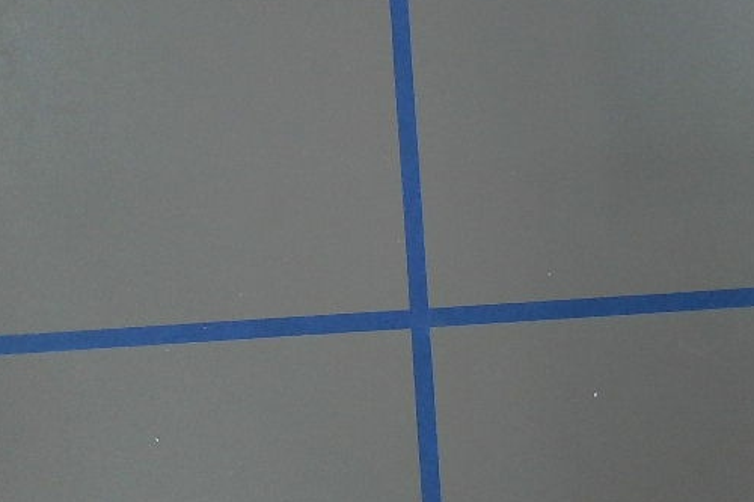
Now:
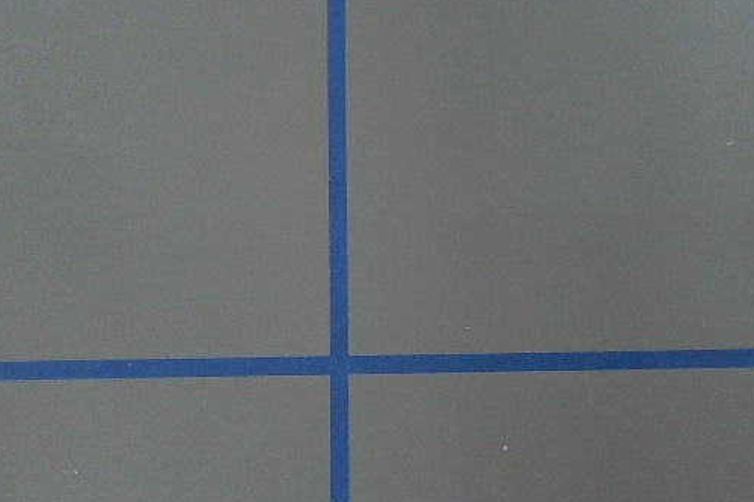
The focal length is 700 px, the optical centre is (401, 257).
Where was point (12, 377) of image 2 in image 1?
[85, 346]
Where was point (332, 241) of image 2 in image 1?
[406, 191]
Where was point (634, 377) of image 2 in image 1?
[725, 316]
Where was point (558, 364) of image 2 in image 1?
[646, 306]
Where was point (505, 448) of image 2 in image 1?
[596, 395]
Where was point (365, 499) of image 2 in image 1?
[454, 454]
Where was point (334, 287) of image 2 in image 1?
[410, 238]
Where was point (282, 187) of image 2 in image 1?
[351, 138]
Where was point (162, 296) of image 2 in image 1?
[233, 255]
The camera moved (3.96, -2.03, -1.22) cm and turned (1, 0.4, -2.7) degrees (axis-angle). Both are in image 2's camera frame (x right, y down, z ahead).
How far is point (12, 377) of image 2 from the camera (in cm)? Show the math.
Match in image 1: (85, 346)
Lens distortion: small
Without the rotation = (85, 346) rotated by (-1, -0.4, 2.7) degrees = (74, 344)
Parallax in x = 74 - 12 = 62 px
Pixels from centre = 74 - 401 = -327 px
Depth = (focal length * move right - pixels from centre * move ahead) / parallax = (700 * 3.96 - (-327) * (-1.22)) / 62 = (2772 - 398.94) / 62 = 2373.06 / 62 = 38.3 cm
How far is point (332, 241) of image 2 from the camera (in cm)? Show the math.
Match in image 1: (406, 191)
Lens distortion: small
Without the rotation = (406, 191) rotated by (-1, -0.4, 2.7) degrees = (404, 203)
Parallax in x = 404 - 332 = 72 px
Pixels from centre = 404 - 401 = 3 px
Depth = (focal length * move right - pixels from centre * move ahead) / parallax = (700 * 3.96 - 3 * (-1.22)) / 72 = (2772 - (-3.66)) / 72 = 2775.66 / 72 = 38.6 cm
